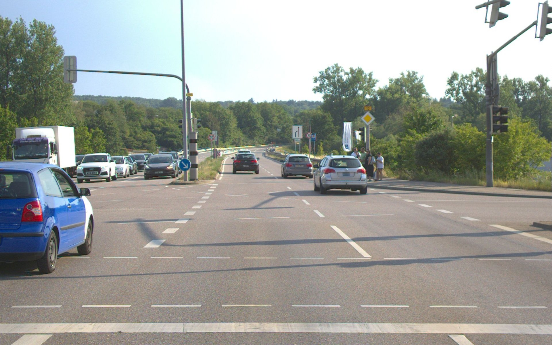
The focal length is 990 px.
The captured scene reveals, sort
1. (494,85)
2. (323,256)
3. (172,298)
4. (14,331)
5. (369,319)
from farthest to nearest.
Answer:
(494,85)
(323,256)
(172,298)
(369,319)
(14,331)

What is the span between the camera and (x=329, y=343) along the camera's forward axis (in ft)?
26.4

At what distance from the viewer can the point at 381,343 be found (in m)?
8.10

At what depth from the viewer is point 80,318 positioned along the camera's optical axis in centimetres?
933

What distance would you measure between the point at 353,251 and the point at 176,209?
38.4ft

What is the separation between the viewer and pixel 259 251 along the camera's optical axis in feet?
51.8

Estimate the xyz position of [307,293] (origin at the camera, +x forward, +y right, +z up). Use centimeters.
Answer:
(1104, 37, -138)

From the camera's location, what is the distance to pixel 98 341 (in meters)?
8.04

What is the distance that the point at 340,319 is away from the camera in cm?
923

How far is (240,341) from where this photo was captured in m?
8.10

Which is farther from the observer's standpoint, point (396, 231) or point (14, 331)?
point (396, 231)

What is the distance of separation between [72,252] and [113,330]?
5174 mm

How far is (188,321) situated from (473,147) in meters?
37.8

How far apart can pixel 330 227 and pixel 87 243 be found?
25.0ft

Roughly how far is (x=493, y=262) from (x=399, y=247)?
2533mm

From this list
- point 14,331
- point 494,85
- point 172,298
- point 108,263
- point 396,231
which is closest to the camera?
point 14,331

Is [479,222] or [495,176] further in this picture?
[495,176]

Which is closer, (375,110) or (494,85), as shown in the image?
(494,85)

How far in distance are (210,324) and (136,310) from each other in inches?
44.3

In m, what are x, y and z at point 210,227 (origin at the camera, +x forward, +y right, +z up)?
(20.52, -1.34, -1.22)

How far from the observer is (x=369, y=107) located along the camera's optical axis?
53860 millimetres

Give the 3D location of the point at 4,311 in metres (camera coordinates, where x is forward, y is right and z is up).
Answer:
(9.81, -2.69, -1.41)

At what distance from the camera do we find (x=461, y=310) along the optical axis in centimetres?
991
